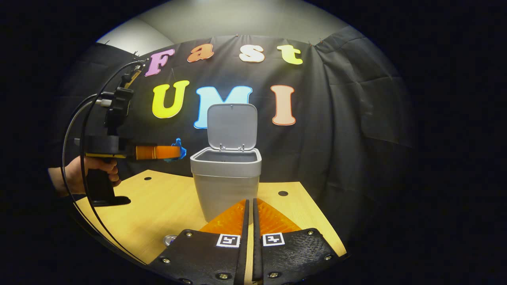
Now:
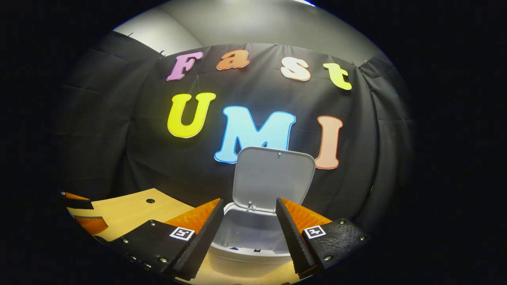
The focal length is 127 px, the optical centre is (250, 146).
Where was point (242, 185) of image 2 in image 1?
[213, 132]
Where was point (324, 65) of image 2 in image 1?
[277, 47]
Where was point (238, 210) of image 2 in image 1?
[213, 151]
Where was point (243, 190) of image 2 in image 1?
[214, 135]
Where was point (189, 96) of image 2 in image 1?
[167, 86]
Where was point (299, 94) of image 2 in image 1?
[255, 71]
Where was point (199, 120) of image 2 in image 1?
[179, 102]
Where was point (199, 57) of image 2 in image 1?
[172, 54]
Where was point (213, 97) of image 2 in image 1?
[187, 83]
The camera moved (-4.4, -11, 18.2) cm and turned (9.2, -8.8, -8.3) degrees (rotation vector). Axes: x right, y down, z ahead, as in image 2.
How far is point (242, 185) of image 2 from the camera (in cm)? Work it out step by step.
In image 1: (213, 132)
Lens distortion: too large to triangulate
Estimated depth ≈ 30.4 cm
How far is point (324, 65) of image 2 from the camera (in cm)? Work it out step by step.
In image 1: (277, 47)
Lens distortion: too large to triangulate
Estimated depth ≈ 54.4 cm
